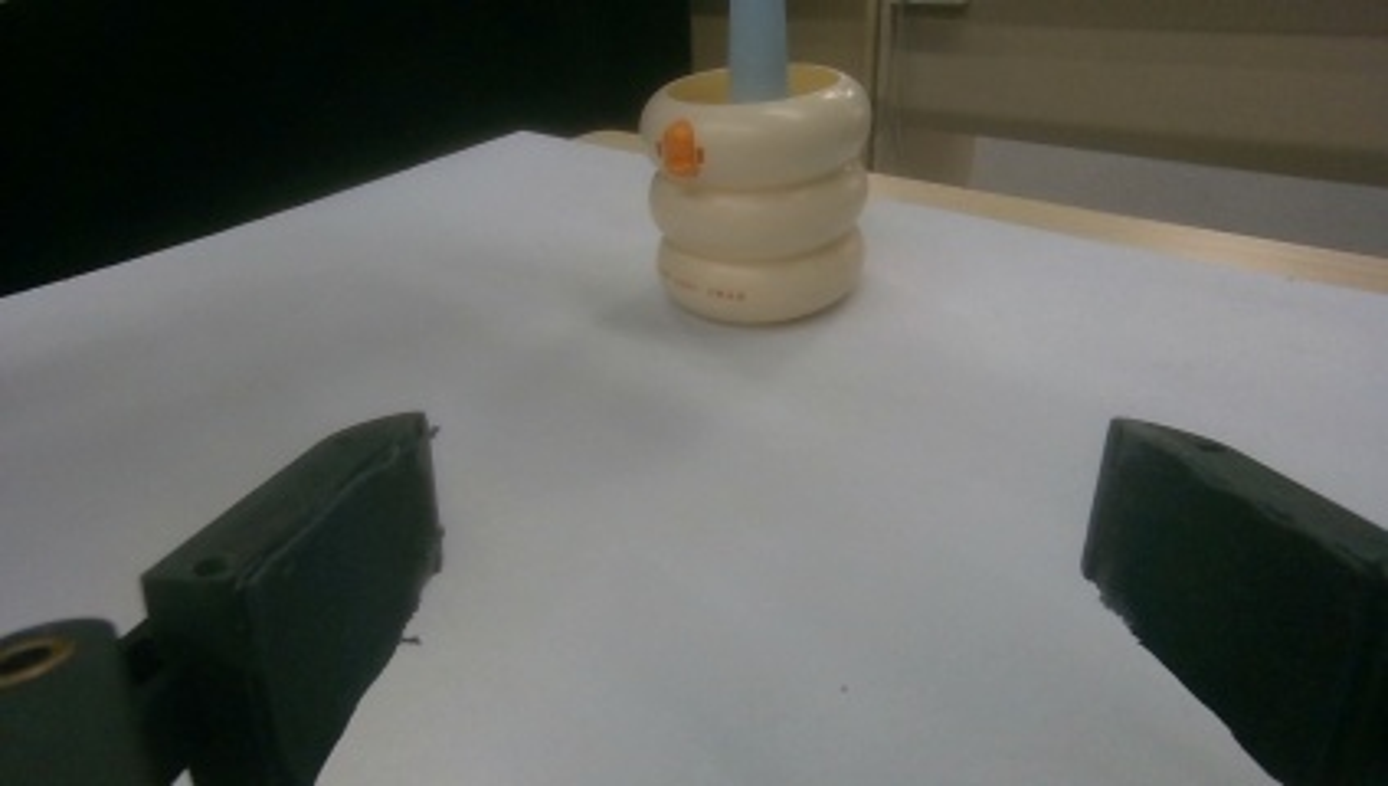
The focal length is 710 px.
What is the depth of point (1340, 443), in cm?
24.1
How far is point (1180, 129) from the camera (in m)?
1.38
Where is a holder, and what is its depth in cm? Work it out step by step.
Pixel: (757, 188)
Endpoints: (754, 103), (773, 322)
Size in pixels = √((773 - 754)² + (322 - 103)²) = 220 px
True size ≈ 9.4 cm
Depth = focal length × true size / size in pixels = 710 × 9.4 / 220 = 30.3 cm
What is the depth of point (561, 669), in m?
0.20
